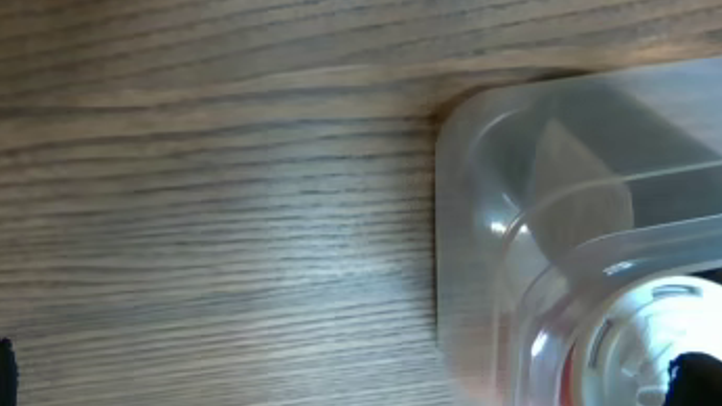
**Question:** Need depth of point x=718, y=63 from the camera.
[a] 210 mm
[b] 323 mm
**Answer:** a

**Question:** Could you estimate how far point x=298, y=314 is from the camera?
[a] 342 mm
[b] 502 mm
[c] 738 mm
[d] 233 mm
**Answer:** d

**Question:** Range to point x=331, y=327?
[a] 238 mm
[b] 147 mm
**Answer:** a

